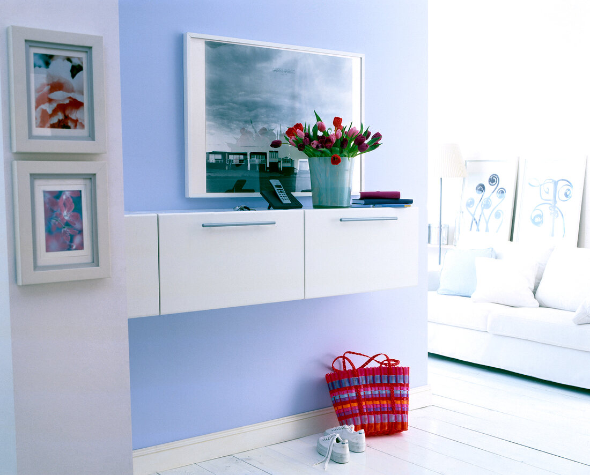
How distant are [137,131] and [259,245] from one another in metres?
0.64

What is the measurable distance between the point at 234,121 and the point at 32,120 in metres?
1.05

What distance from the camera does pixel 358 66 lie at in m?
2.87

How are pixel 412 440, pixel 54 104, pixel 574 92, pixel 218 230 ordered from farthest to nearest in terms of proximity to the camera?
pixel 574 92 → pixel 412 440 → pixel 218 230 → pixel 54 104

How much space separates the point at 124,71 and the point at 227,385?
1.32 m

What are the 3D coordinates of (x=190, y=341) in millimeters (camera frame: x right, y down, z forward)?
(-424, 422, 2500)

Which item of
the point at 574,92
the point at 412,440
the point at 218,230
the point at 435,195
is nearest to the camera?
the point at 218,230

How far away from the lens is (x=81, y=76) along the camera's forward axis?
1.63 m

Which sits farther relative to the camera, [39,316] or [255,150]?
[255,150]

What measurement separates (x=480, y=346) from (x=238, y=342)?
184 centimetres

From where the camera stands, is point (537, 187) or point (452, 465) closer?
point (452, 465)

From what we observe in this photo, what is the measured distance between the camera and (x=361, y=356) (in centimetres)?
299

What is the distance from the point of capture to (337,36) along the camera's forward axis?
2.83m

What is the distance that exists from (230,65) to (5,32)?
1087 mm

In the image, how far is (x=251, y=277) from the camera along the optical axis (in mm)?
2266

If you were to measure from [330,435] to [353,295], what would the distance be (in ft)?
2.20

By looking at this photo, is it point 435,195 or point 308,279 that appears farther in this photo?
point 435,195

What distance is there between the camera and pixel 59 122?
5.29 ft

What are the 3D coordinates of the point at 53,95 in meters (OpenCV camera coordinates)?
(-0.62, -0.37, 1.60)

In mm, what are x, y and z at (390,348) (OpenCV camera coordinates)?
(478, 556, 3086)

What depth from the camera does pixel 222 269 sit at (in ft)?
7.23

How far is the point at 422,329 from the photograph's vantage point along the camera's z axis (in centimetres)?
320

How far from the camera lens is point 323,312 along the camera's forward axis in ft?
9.38
